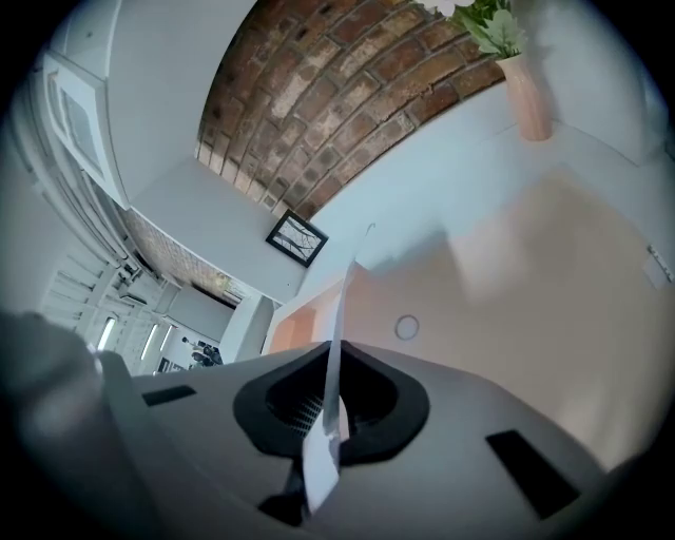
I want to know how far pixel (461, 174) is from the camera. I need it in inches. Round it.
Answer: Approx. 8in
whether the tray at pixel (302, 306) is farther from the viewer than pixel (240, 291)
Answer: No
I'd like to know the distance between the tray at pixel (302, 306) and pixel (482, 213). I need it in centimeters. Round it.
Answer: Approx. 29cm
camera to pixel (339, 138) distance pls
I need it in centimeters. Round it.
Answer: Approx. 33cm
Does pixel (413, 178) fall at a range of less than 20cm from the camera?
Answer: No
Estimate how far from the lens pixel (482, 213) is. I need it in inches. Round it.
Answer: Approx. 6in
